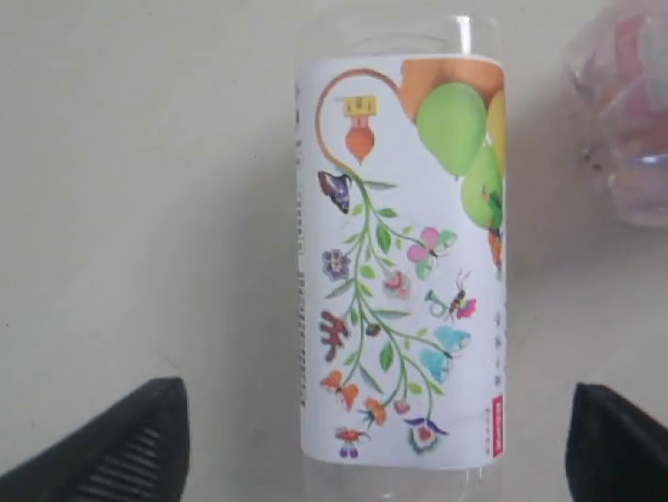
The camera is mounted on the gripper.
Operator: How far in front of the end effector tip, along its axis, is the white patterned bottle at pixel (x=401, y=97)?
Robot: About 62 millimetres, forward only.
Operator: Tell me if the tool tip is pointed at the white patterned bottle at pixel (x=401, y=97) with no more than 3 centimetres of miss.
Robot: No
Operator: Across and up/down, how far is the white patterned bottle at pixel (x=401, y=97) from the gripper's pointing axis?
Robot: Move the gripper 4 millimetres to the right and 58 millimetres up.
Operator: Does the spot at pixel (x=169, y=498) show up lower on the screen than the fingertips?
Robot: Yes.
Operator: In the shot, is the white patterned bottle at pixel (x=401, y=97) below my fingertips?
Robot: No.
